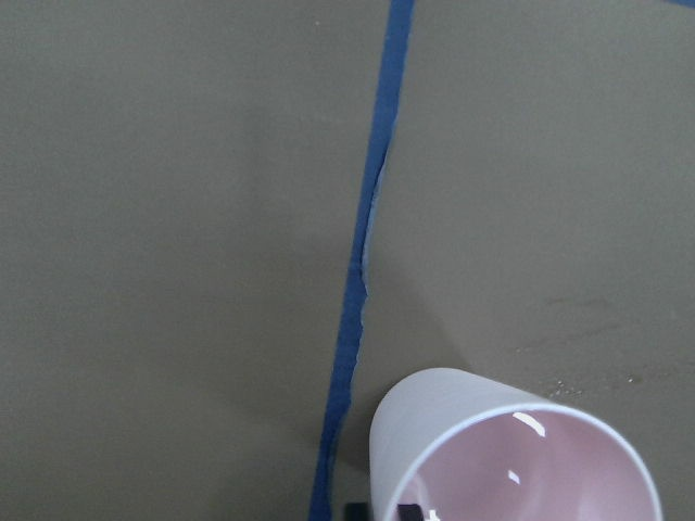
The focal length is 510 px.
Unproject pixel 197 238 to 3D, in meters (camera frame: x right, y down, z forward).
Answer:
(-0.062, -0.010, 0.207)

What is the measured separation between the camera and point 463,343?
22.1 cm

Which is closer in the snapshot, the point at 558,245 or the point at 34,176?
the point at 34,176

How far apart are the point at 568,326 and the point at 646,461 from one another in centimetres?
7.6

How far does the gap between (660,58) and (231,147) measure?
0.192 metres

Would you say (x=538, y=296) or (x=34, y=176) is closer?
(x=34, y=176)

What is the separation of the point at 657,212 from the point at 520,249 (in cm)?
6.6

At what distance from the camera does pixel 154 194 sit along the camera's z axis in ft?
0.671

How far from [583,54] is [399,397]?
168mm

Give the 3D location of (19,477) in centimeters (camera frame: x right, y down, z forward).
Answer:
(-13.4, 8.7, 20.4)

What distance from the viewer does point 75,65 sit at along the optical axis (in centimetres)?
19.9

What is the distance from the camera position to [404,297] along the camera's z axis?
0.712ft

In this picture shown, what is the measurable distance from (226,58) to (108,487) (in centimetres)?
18.3

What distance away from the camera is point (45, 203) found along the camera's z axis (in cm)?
20.1

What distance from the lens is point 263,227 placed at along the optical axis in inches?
8.25

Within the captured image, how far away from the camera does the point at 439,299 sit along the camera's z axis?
0.718ft

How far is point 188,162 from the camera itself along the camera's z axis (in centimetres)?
20.5

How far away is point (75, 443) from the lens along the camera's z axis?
0.206 m

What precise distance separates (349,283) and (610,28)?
0.160 metres

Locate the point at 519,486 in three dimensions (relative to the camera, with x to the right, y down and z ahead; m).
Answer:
(0.073, 0.096, 0.216)
